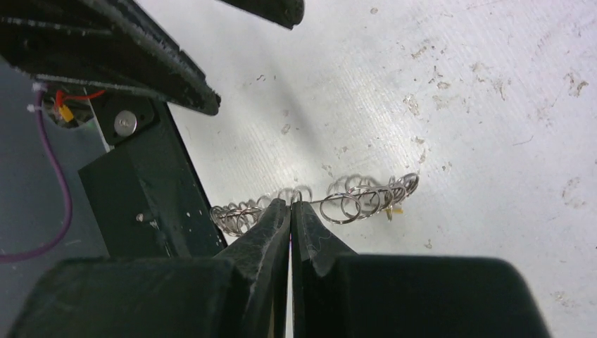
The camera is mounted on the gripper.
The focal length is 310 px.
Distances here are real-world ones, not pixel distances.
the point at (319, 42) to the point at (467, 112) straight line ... 0.156m.
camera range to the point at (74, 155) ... 0.366m.
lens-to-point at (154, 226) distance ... 0.334m.
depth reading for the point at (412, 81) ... 0.287m.
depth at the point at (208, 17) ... 0.339m.
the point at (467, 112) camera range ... 0.275m.
